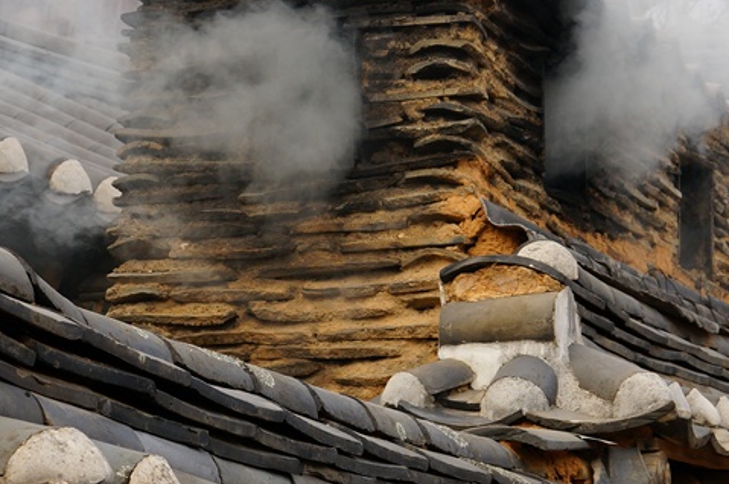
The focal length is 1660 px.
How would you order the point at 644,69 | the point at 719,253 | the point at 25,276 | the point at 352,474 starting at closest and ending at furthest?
1. the point at 25,276
2. the point at 352,474
3. the point at 644,69
4. the point at 719,253

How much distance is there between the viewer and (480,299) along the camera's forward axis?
578cm

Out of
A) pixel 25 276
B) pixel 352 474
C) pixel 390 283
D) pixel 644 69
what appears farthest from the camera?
pixel 644 69

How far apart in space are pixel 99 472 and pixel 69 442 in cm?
7

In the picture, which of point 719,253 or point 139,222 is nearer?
point 139,222

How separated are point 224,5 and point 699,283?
354 centimetres

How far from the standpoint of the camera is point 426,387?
17.7 ft

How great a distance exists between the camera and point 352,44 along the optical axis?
22.4ft

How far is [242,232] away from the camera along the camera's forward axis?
6.94 meters

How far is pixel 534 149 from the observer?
7.26 meters

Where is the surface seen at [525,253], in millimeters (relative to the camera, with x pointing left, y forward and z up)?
(-550, 5639, -39)

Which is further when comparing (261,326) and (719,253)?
(719,253)

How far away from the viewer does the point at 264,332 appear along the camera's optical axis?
6677 mm

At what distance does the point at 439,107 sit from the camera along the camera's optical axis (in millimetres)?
6580

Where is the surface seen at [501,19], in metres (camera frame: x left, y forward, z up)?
(-0.58, 7.03, 0.95)

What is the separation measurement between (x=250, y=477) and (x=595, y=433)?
6.05ft

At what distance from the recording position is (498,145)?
267 inches

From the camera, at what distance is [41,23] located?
18.0m

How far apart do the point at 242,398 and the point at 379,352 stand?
8.75 ft

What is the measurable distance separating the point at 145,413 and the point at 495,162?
11.7 feet

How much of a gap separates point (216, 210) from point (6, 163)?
1011mm

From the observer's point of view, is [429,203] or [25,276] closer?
[25,276]

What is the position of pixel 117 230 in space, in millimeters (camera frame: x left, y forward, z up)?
(1055, 7156, 48)
